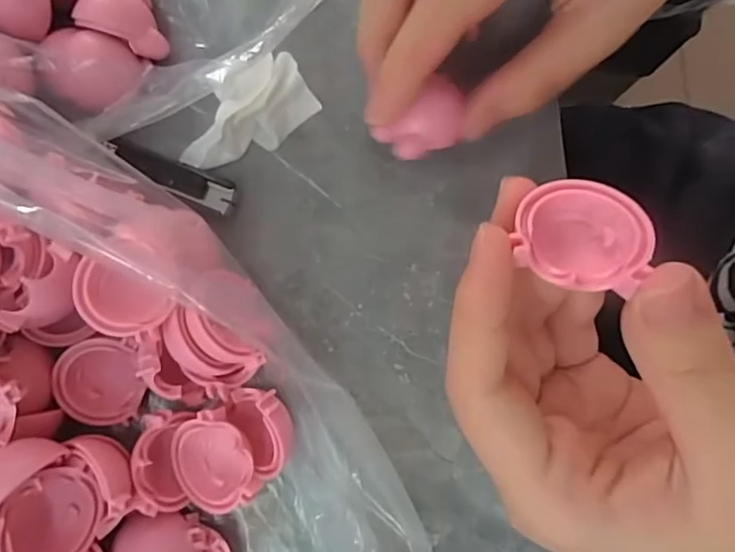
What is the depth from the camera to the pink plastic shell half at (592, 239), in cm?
13.0
